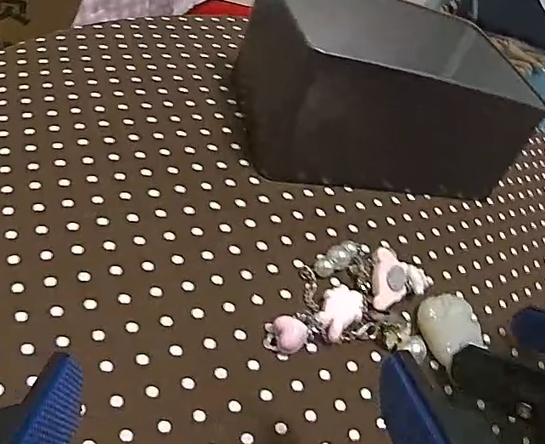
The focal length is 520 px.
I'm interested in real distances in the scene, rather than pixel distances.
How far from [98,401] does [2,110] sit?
0.15 metres

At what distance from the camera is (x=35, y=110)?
0.741 feet

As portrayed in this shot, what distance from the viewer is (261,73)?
24.4 centimetres

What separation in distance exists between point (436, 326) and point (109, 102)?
0.18 m

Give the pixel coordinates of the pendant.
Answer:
[450, 324]

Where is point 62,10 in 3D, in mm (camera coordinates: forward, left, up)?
(840, 373, 383)

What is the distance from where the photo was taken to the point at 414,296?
219 millimetres

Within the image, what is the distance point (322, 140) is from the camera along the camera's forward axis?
22.9 centimetres

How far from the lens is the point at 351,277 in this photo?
215 mm

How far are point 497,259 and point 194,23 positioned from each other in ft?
0.78

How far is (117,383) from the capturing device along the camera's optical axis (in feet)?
0.50

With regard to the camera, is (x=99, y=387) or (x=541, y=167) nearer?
(x=99, y=387)

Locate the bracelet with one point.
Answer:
(348, 298)

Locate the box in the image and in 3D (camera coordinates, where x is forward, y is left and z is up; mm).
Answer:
[378, 107], at (221, -46, 49)

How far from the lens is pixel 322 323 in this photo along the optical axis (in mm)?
185

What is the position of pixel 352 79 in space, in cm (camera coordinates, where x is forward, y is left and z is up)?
(20.7, -3.3, 5.7)

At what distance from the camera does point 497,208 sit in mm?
290

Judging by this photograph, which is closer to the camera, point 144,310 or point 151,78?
point 144,310

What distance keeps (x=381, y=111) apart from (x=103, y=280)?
13.5cm

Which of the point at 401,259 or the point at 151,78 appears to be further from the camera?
the point at 151,78
